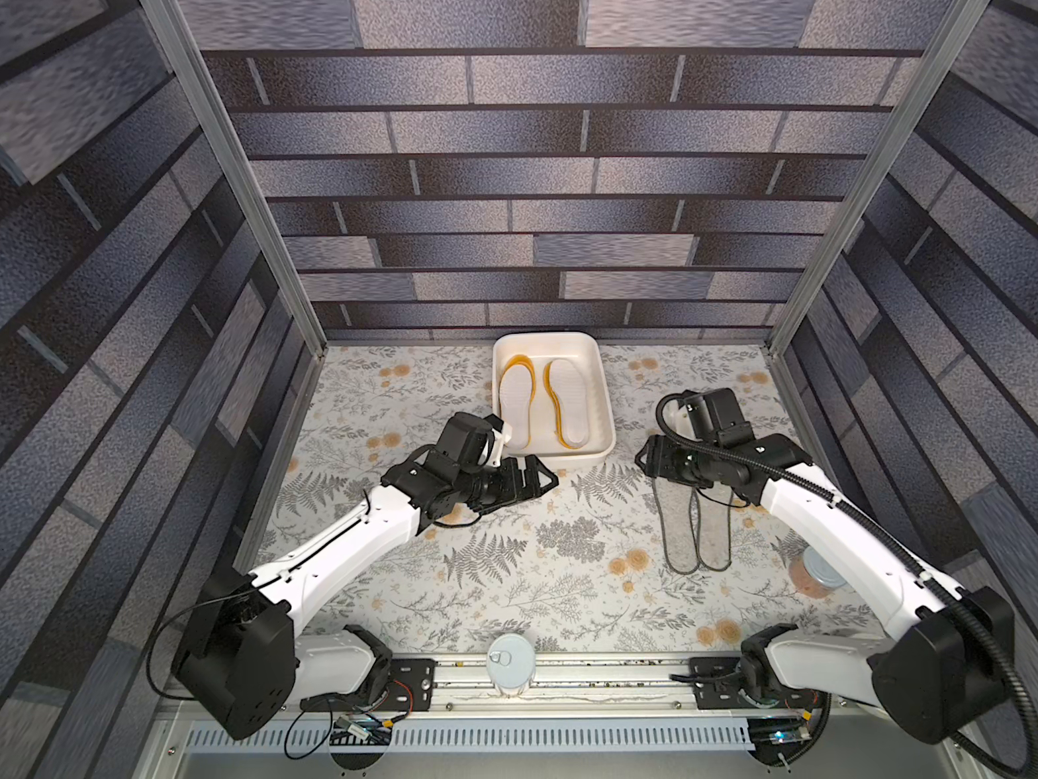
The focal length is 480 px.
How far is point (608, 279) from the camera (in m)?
1.13
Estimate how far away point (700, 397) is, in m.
0.65
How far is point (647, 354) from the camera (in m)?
1.22
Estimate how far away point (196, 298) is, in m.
0.81
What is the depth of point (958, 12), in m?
0.71
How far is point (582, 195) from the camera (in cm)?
97.3
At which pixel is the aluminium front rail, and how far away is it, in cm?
(612, 681), 77.4 cm
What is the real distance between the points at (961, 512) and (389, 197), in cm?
113.5
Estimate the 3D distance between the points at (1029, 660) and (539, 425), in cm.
82.3
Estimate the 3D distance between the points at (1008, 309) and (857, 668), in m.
0.54
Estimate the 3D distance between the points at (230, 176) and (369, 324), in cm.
43.9
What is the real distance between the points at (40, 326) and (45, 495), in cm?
19.4
